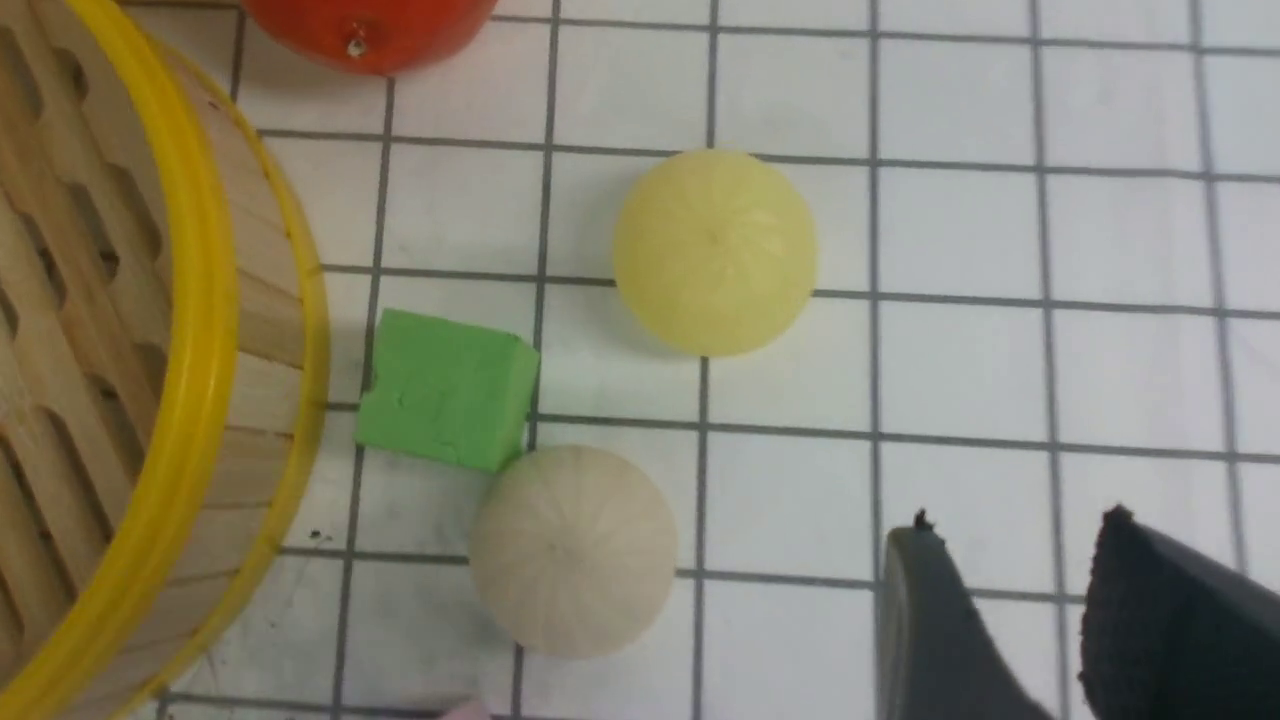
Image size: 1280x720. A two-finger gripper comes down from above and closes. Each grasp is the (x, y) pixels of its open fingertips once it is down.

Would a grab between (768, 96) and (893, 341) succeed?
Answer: No

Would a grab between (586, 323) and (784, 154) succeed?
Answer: Yes

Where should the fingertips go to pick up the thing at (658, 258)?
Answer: [[577, 257], [849, 282]]

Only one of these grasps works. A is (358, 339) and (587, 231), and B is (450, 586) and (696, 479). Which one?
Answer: B

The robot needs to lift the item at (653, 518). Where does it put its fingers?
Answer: [[419, 576], [612, 392]]

